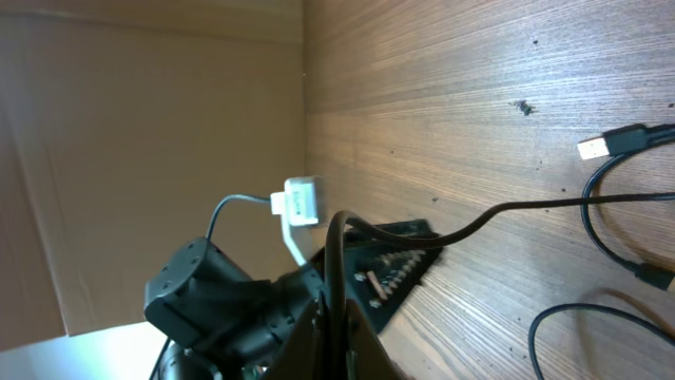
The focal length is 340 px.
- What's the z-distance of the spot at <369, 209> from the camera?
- Approximately 0.650 m.
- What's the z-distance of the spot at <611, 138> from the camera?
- It's 0.287 m away.
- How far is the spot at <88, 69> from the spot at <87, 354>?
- approx 2.289 m
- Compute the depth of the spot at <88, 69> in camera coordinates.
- Around 0.675 m.
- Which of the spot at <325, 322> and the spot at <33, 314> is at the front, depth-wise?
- Going with the spot at <325, 322>.
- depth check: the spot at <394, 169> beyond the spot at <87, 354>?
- no
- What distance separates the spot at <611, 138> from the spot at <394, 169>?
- The distance is about 0.311 m.
